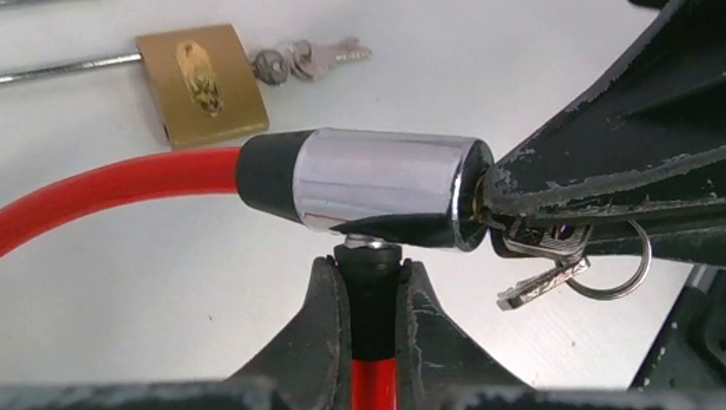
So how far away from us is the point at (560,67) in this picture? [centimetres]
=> From the lens, the point at (560,67) is about 36.8 centimetres away.
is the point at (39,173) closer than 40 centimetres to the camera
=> Yep
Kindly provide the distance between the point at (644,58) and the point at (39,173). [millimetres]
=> Between the point at (644,58) and the point at (39,173), the distance is 233 millimetres.
